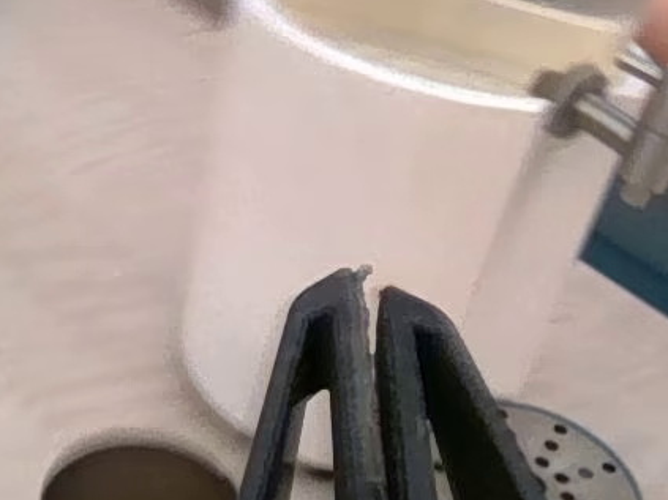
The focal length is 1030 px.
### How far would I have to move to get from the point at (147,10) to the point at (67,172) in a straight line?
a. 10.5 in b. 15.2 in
b. 15.2 in

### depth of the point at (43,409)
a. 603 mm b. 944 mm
a. 603 mm

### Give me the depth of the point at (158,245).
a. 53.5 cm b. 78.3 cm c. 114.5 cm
b. 78.3 cm

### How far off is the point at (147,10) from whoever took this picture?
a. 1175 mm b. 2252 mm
a. 1175 mm

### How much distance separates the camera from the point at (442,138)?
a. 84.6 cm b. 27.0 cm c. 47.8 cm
c. 47.8 cm

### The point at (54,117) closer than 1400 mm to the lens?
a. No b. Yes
b. Yes

